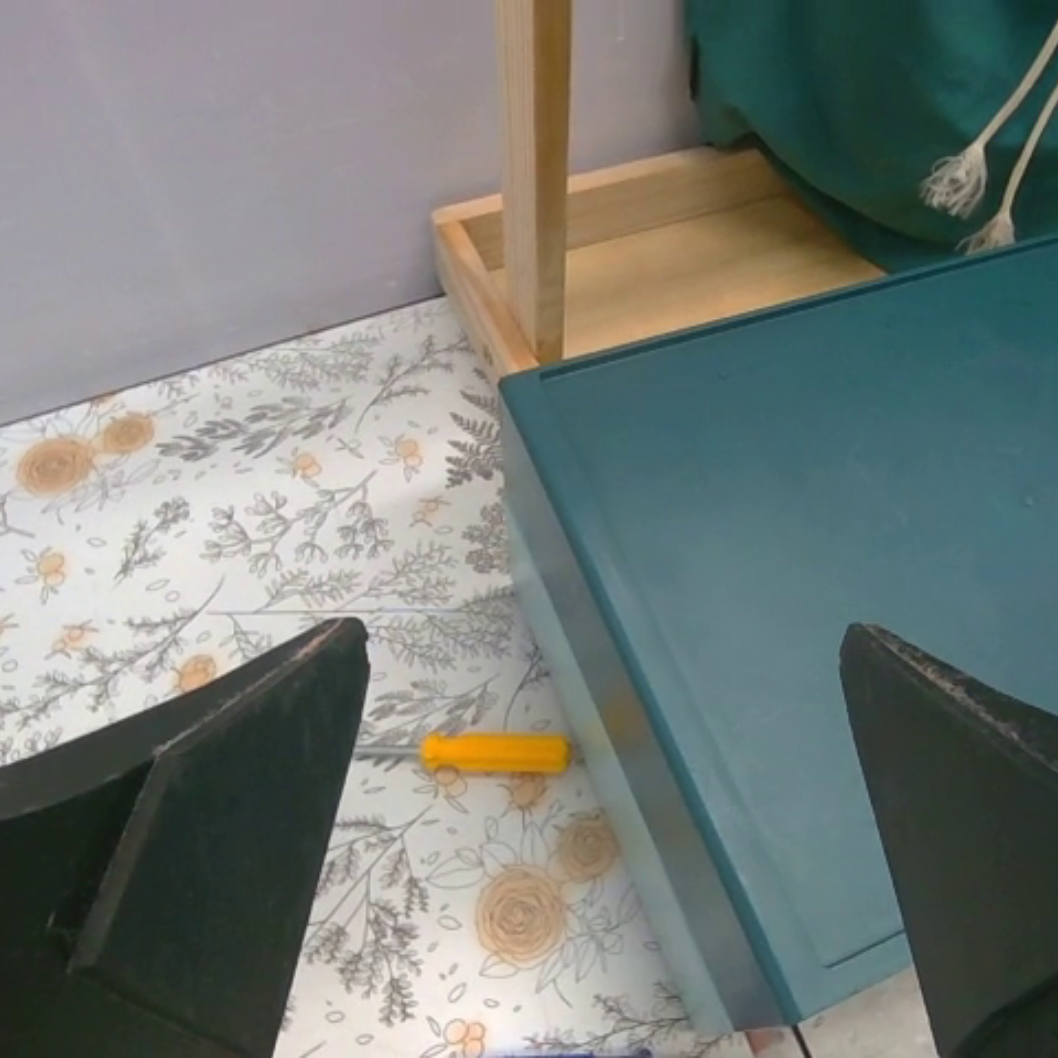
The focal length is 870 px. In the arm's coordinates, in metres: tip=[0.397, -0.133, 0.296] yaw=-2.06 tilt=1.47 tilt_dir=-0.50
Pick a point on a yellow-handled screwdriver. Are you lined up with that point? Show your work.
Yellow-handled screwdriver: at (543, 754)
Spot straight below the gripper: (556, 924)
Offset right in the picture: about -0.008 m
Offset up in the picture: about 0.069 m
Picture right, in the arm's axes = (cos(yaw), sin(yaw)) = (cos(-2.06), sin(-2.06)) = (-0.470, -0.883)
Picture up, in the arm's axes = (-sin(yaw), cos(yaw)) = (0.883, -0.470)
Move = offset right * picture right + offset up * picture up = -0.008 * (-0.470, -0.883) + 0.069 * (0.883, -0.470) = (0.065, -0.025) m
New position = tip + move = (0.397, -0.133) + (0.065, -0.025) = (0.462, -0.158) m
Length of the move = sqrt(0.065^2 + (-0.025)^2) = 0.070 m
Lined up (within 0.02 m)? 0.070 >= 0.02, so no
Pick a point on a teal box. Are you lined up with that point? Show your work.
Teal box: at (1037, 457)
Spot straight below the gripper: (556, 924)
Offset right in the picture: about 0.171 m
Offset up in the picture: about 0.138 m
Picture right, in the arm's axes = (cos(yaw), sin(yaw)) = (cos(-2.06), sin(-2.06)) = (-0.470, -0.883)
Picture up, in the arm's axes = (-sin(yaw), cos(yaw)) = (0.883, -0.470)
Move = offset right * picture right + offset up * picture up = 0.171 * (-0.470, -0.883) + 0.138 * (0.883, -0.470) = (0.041, -0.216) m
New position = tip + move = (0.397, -0.133) + (0.041, -0.216) = (0.438, -0.349) m
Length of the move = sqrt(0.041^2 + (-0.216)^2) = 0.220 m
Lined up (within 0.02 m)? 0.220 >= 0.02, so no
